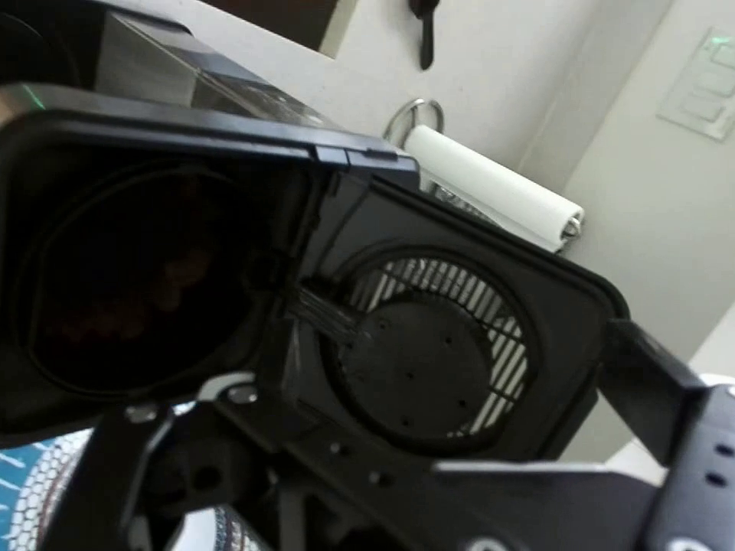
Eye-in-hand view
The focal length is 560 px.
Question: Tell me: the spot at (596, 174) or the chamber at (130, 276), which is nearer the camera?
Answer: The chamber at (130, 276)

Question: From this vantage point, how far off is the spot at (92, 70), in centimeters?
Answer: 47.5 centimeters

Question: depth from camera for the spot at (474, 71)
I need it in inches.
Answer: 35.9 inches

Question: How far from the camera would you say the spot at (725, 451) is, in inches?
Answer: 3.7 inches

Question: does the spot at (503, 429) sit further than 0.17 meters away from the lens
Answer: Yes

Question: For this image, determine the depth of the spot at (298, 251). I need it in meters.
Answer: 0.331 meters

